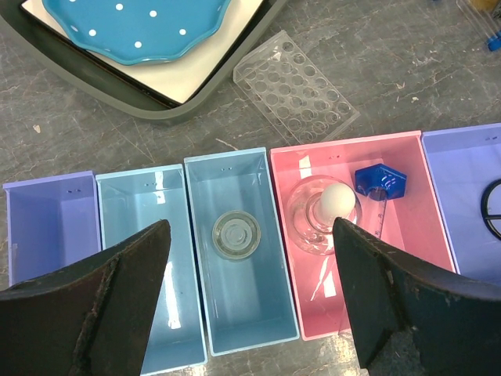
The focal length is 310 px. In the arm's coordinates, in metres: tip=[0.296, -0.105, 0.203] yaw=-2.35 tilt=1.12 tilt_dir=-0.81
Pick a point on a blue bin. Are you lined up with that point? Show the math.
Blue bin: at (236, 313)
Going straight down, the gripper lands at: (244, 241)
Offset right in the picture: about -0.005 m
Offset up in the picture: about -0.068 m
Picture right, in the arm's axes = (cos(yaw), sin(yaw)) = (cos(-2.35), sin(-2.35)) = (-0.703, -0.711)
Picture up, in the arm's axes = (-sin(yaw), cos(yaw)) = (0.711, -0.703)
Move = offset right * picture right + offset up * picture up = -0.005 * (-0.703, -0.711) + (-0.068) * (0.711, -0.703) = (-0.045, 0.051) m
New position = tip + move = (0.296, -0.105) + (-0.045, 0.051) = (0.251, -0.054) m
Length of the move = sqrt((-0.045)^2 + 0.051^2) = 0.068 m
Lined up (within 0.02 m)? 0.068 >= 0.02, so no
